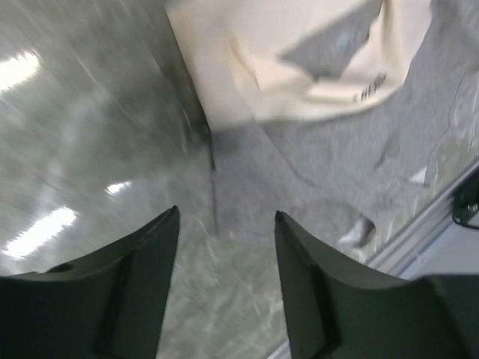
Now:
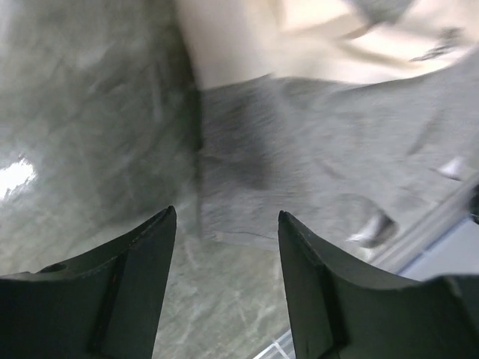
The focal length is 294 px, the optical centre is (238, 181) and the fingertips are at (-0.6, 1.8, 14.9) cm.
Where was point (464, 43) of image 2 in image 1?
[387, 83]
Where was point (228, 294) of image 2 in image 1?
[243, 287]
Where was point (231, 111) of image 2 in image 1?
[231, 143]
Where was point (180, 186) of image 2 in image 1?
[202, 196]
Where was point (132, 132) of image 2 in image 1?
[167, 160]
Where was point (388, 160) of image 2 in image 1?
[358, 172]
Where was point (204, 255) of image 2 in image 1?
[221, 251]
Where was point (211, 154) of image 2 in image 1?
[220, 172]
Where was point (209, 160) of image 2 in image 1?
[219, 176]
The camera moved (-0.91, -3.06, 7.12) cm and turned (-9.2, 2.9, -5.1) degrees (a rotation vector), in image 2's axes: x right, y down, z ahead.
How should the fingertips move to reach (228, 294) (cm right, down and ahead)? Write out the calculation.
Match in image 1: (243, 287)
Lens distortion: small
With the camera's turn undone = (243, 287) rotated by (9.2, -2.9, 5.1) degrees = (221, 236)
Shift in y = 236 - 294 = -58 px
Pixels from centre = 236 - 181 = 55 px
Depth = (focal length * move down - pixels from centre * move ahead) / shift = (294 * (-3.06) - 55 * 7.12) / (-58) = (-899.64 - 391.6) / (-58) = -1291.24 / (-58) = 22.3 cm
Right of the camera = (x - centre x) * depth / focal length = (228 - 238) * 22.3 / 294 = -0.8 cm
Down from the camera = (y - centre y) * depth / focal length = (294 - 181) * 22.3 / 294 = 8.6 cm
Offset = (right, down, depth) - fingertips = (-0.8, 8.6, 22.3) - (-0.6, 1.8, 14.9) = (-0.2, 6.8, 7.4) cm
Between the fingers? no
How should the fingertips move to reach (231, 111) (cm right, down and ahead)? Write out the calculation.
Match in image 1: (231, 143)
Lens distortion: small
With the camera's turn undone = (231, 143) rotated by (9.2, -2.9, 5.1) degrees = (221, 92)
Shift in y = 92 - 111 = -19 px
Pixels from centre = 92 - 181 = -89 px
Depth = (focal length * move down - pixels from centre * move ahead) / shift = (294 * (-3.06) - (-89) * 7.12) / (-19) = (-899.64 - (-633.68)) / (-19) = -265.96 / (-19) = 14.0 cm
Right of the camera = (x - centre x) * depth / focal length = (231 - 238) * 14.0 / 294 = -0.3 cm
Down from the camera = (y - centre y) * depth / focal length = (111 - 181) * 14.0 / 294 = -3.3 cm
Offset = (right, down, depth) - fingertips = (-0.3, -3.3, 14.0) - (-0.6, 1.8, 14.9) = (0.3, -5.1, -0.9) cm
Between the fingers? no
